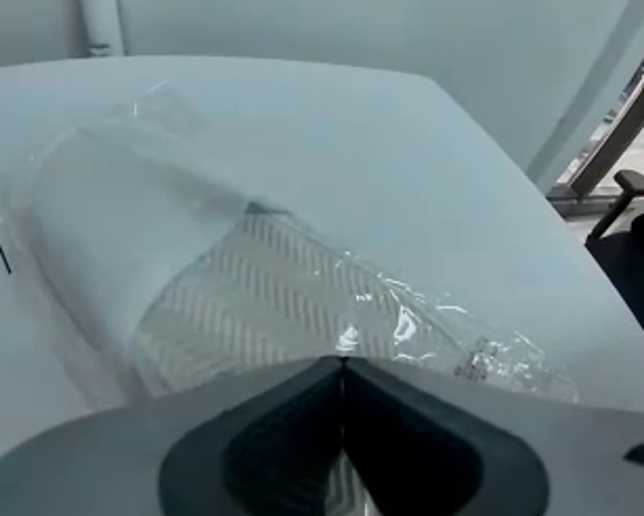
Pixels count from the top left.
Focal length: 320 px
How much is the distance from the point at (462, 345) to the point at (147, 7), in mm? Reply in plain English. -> The straight-line distance between the point at (462, 345) and the point at (147, 7) is 474 millimetres.
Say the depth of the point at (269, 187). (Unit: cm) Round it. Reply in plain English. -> In camera coordinates, the point at (269, 187) has a depth of 20 centimetres.
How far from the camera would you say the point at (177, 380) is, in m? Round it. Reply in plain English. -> Looking through the camera, the point at (177, 380) is about 0.12 metres away.
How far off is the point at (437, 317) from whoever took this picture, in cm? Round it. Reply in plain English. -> Relative to the camera, the point at (437, 317) sits at a depth of 16 centimetres.
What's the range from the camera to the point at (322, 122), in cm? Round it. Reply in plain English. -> The point at (322, 122) is at a depth of 26 centimetres.
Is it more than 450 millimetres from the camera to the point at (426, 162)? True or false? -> false
